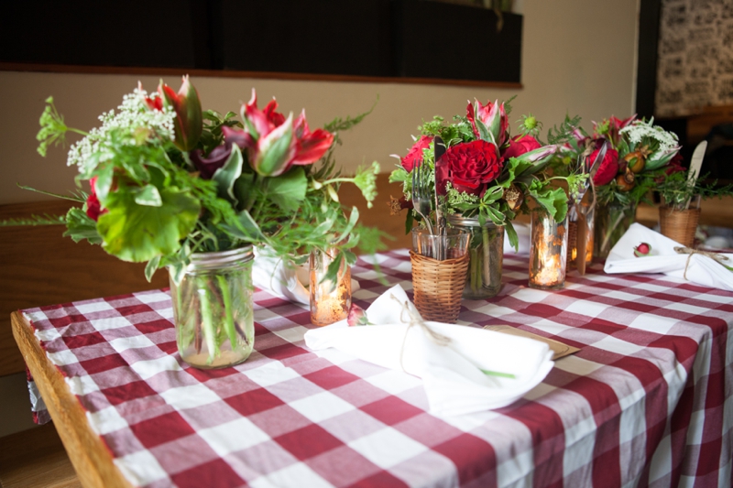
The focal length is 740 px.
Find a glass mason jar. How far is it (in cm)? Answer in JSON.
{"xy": [214, 309], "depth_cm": 78.0}
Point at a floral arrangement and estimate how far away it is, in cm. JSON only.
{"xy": [208, 180], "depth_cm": 73.4}
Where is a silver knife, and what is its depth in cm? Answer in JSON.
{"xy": [438, 212], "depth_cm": 92.3}
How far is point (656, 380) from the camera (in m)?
0.772
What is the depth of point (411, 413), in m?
0.695
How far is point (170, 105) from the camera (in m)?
0.731
